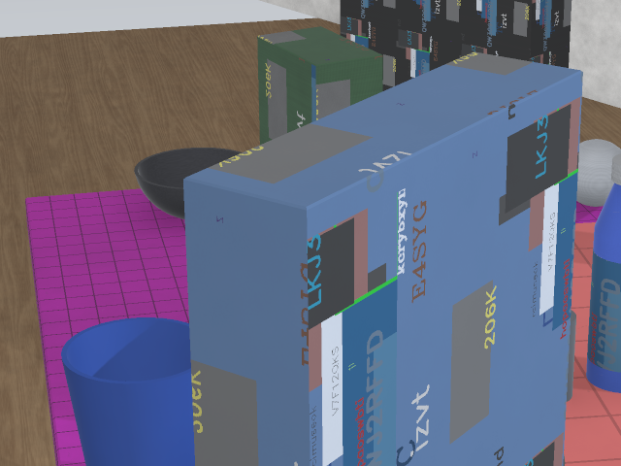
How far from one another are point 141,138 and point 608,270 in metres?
3.521

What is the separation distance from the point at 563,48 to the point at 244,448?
76.9 cm

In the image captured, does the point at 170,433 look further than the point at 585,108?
No

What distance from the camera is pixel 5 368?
321.9 cm

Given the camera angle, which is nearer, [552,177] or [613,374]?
[552,177]

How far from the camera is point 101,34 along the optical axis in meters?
5.528

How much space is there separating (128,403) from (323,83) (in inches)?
15.79

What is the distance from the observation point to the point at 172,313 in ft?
4.003

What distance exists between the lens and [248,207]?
1.825ft

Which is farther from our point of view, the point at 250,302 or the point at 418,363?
the point at 418,363

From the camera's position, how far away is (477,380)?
66.7 centimetres

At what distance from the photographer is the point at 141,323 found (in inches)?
38.60

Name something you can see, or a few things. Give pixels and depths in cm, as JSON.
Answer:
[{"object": "ball", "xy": [595, 171], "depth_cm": 137.9}]

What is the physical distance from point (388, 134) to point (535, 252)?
107mm

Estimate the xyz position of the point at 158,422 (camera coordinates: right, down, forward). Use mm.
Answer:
(-83, 104, 919)

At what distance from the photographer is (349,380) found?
586mm

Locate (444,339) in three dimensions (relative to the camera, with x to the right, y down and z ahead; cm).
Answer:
(5.1, 4.1, 63.7)

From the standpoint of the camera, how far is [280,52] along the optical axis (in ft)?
4.191
